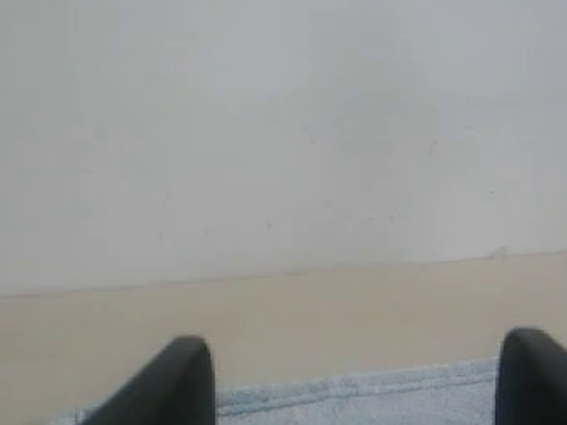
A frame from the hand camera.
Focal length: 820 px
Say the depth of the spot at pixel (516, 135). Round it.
I'd estimate 71 cm.
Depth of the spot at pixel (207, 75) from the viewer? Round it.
About 65 cm from the camera.
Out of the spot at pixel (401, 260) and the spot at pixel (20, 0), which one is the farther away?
My answer is the spot at pixel (401, 260).
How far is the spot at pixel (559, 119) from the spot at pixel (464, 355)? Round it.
26 cm or so.
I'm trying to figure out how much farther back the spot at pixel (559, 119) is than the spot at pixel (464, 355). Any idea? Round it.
That's about 13 cm.
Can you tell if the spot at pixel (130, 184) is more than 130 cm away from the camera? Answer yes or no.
no
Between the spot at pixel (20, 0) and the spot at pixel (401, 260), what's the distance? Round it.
approx 38 cm
